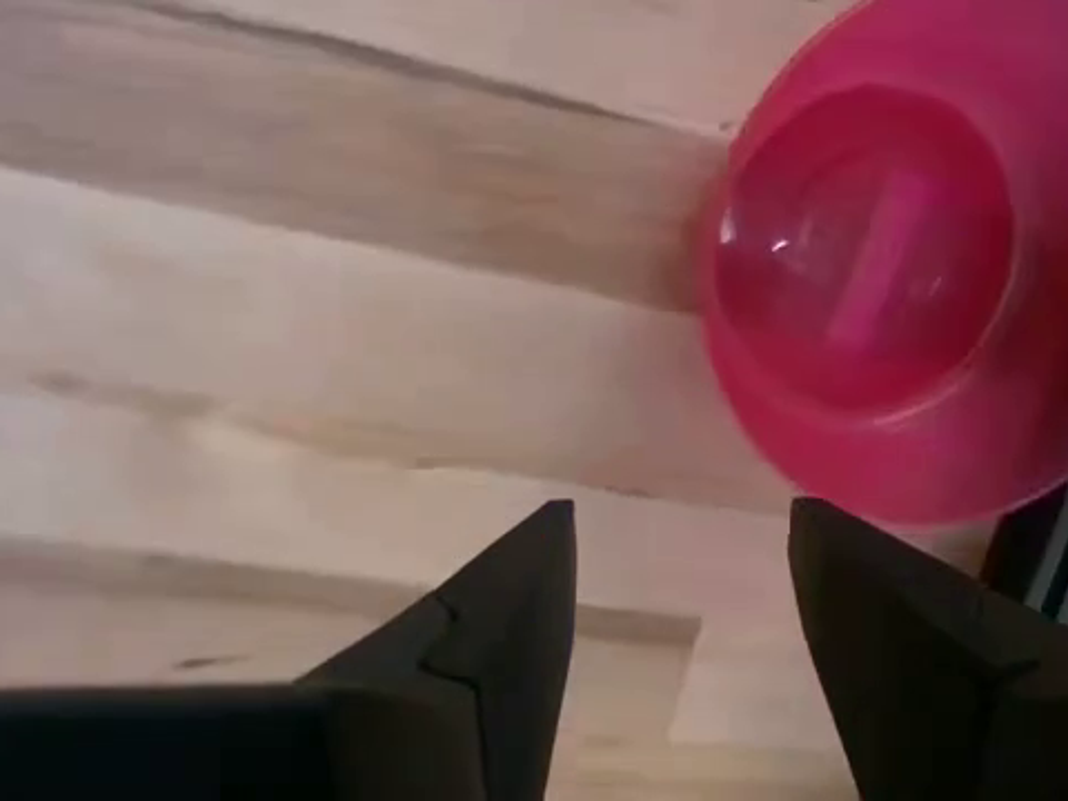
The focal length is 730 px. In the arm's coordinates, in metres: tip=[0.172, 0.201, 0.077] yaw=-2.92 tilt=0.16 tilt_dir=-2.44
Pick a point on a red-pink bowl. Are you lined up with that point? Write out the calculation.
Red-pink bowl: pixel (957, 245)
Spot straight below the gripper: (609, 377)
Gap right in the picture ≈ 0.096 m
Gap up in the picture ≈ 0.035 m
Picture right, in the arm's axes = (cos(yaw), sin(yaw)) = (cos(-2.92), sin(-2.92)) = (-0.976, -0.220)
Picture up, in the arm's axes = (-sin(yaw), cos(yaw)) = (0.220, -0.976)
Move = gap right * picture right + gap up * picture up = 0.096 * (-0.976, -0.220) + 0.035 * (0.220, -0.976) = (-0.086, -0.055) m
Goal = tip + move = (0.172, 0.201) + (-0.086, -0.055) = (0.086, 0.146) m
Length of the move = sqrt((-0.086)^2 + (-0.055)^2) = 0.102 m
Lined up (within 0.02 m)? 0.102 >= 0.02, so no
